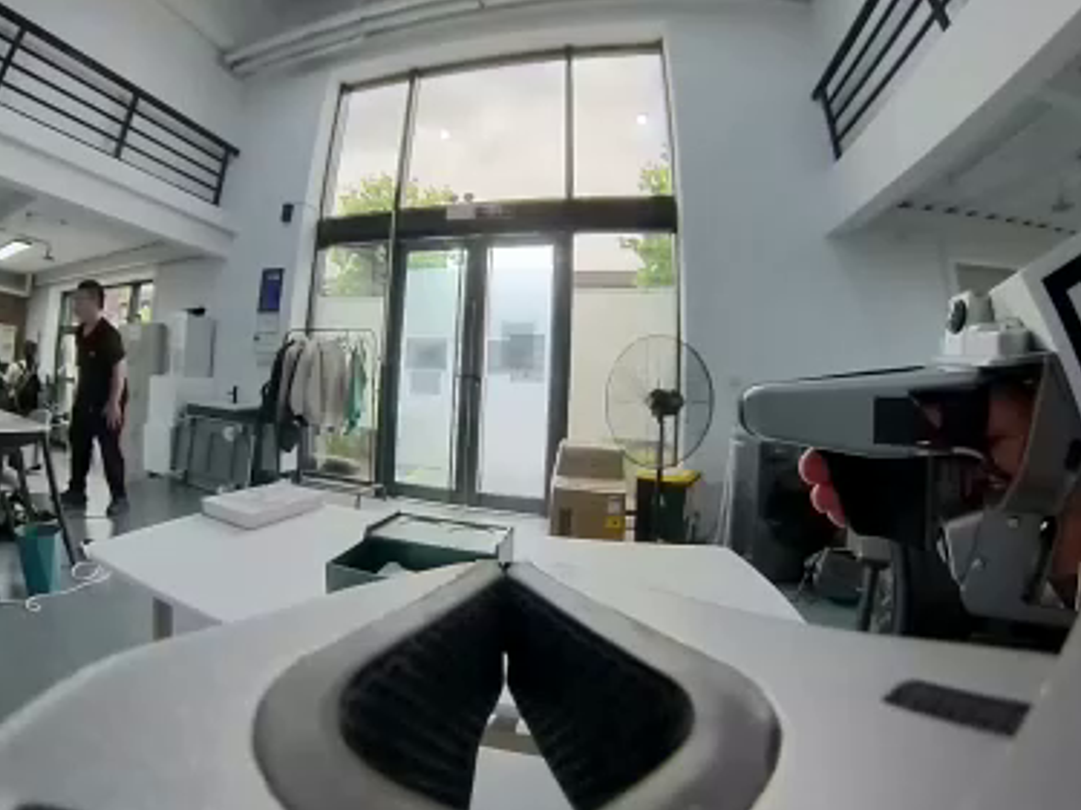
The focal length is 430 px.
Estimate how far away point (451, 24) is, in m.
4.003
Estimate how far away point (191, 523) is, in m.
0.804
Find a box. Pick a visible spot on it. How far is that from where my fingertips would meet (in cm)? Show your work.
Where the fingertips would meet: pixel (528, 548), depth ≈ 11.0 cm
Box: pixel (592, 474), depth ≈ 310.5 cm
Ahead = object depth − fingertip depth = 310.5 − 11.0 = 299.5 cm
Right of the fingertips ≈ 68.6 cm
Down from the fingertips ≈ 87.8 cm
Distance = √(ahead² + right² + down²) = √(299.5² + 68.6² + 87.8²) = 319.6 cm
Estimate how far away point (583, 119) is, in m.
3.907
